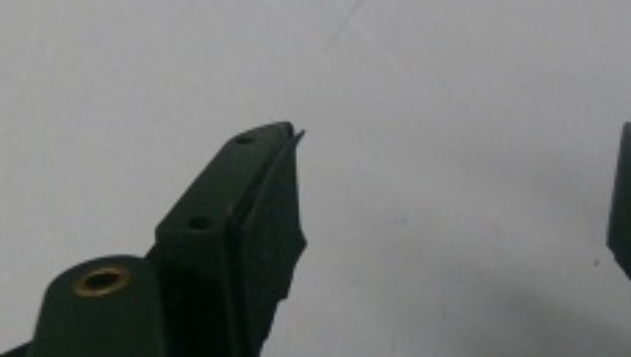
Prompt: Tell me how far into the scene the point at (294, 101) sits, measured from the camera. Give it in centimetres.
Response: I'd say 18.3cm.

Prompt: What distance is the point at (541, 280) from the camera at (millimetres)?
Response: It's about 127mm away.

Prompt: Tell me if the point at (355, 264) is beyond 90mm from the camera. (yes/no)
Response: Yes.

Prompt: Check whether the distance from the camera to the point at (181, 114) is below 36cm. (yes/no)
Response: Yes.

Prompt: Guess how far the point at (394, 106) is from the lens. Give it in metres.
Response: Roughly 0.168m.

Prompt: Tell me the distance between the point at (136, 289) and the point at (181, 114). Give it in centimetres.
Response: Estimated: 13.1cm.

